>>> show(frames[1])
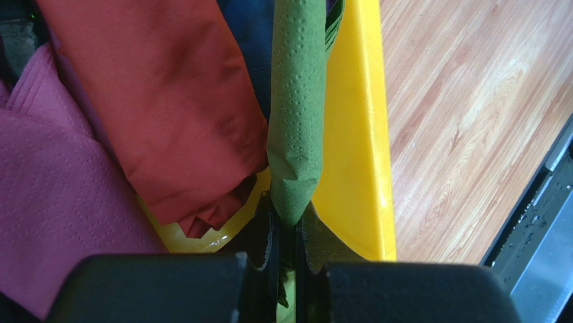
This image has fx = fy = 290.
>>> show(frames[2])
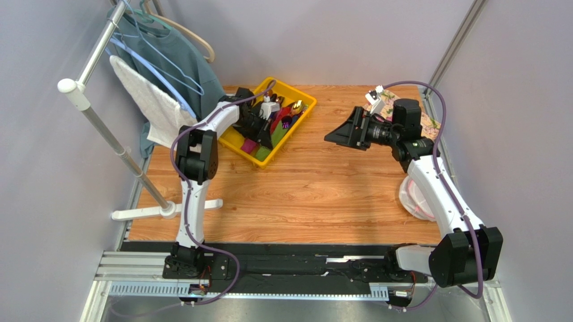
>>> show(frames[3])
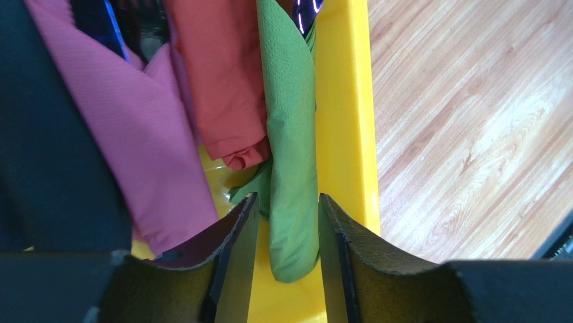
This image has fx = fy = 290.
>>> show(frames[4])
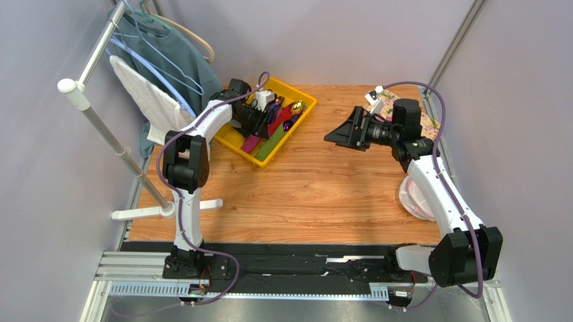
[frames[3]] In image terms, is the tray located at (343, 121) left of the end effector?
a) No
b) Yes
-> a) No
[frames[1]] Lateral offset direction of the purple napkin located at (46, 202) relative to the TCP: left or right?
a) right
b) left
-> b) left
